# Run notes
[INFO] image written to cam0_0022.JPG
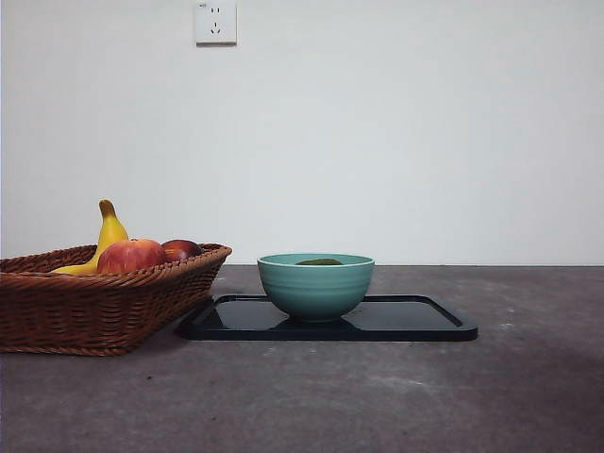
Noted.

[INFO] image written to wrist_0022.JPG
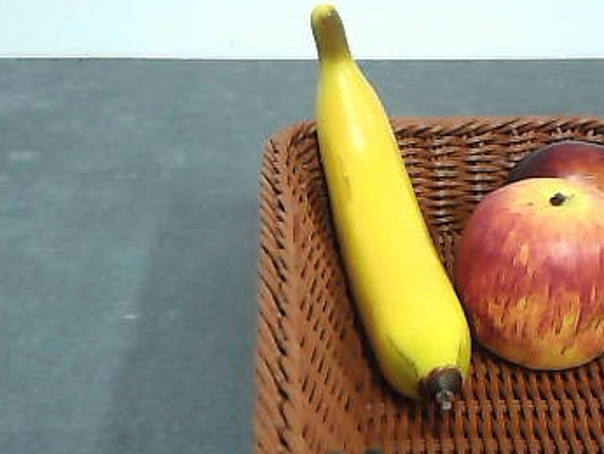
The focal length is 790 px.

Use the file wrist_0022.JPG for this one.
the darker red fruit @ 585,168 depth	13.7 in
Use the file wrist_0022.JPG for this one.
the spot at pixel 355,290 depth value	12.7 in
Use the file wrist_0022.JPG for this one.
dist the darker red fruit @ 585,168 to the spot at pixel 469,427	5.3 in
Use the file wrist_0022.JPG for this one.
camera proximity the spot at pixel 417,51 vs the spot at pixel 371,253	The spot at pixel 371,253
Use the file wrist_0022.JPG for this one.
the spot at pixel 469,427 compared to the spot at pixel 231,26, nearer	The spot at pixel 469,427
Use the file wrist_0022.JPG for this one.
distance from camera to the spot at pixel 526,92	26.4 in
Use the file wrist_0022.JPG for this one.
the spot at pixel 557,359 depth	11.8 in
